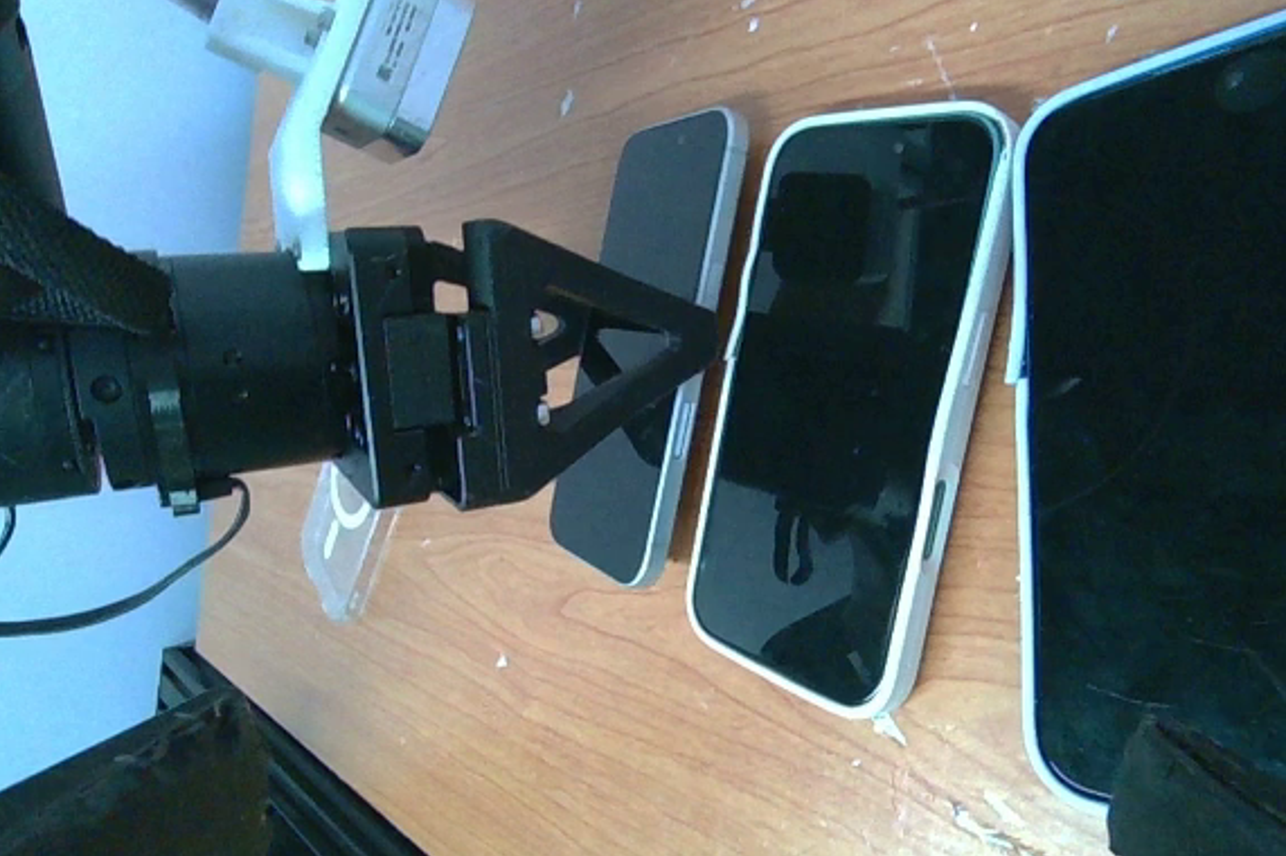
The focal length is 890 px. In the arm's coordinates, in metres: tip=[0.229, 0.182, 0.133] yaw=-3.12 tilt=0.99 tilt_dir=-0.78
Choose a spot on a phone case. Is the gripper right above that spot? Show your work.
Phone case: pixel (1120, 75)
Going straight down, the gripper lands at: (1119, 664)
Offset right in the image ≈ 0.013 m
Offset up in the image ≈ 0.119 m
Image right, in the arm's axes = (cos(yaw), sin(yaw)) = (cos(-3.12), sin(-3.12)) = (-1.000, -0.022)
Image up, in the arm's axes = (-sin(yaw), cos(yaw)) = (0.022, -1.000)
Move = offset right · image right + offset up · image up = 0.013 · (-1.000, -0.022) + 0.119 · (0.022, -1.000) = (-0.010, -0.119) m
Target = tip + move = (0.229, 0.182) + (-0.010, -0.119) = (0.219, 0.063) m
Length of the move = √((-0.010)² + (-0.119)²) = 0.119 m
Lined up (within 0.02 m)? 0.119 ≥ 0.02, so no
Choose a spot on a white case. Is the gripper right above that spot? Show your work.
White case: pixel (994, 239)
Going straight down, the gripper lands at: (1119, 664)
Offset right in the image ≈ -0.018 m
Offset up in the image ≈ 0.091 m
Image right, in the arm's axes = (cos(yaw), sin(yaw)) = (cos(-3.12), sin(-3.12)) = (-1.000, -0.022)
Image up, in the arm's axes = (-sin(yaw), cos(yaw)) = (0.022, -1.000)
Move = offset right · image right + offset up · image up = -0.018 · (-1.000, -0.022) + 0.091 · (0.022, -1.000) = (0.020, -0.091) m
Target = tip + move = (0.229, 0.182) + (0.020, -0.091) = (0.249, 0.091) m
Length of the move = √(0.020² + (-0.091)²) = 0.093 m
Lined up (within 0.02 m)? 0.093 ≥ 0.02, so no
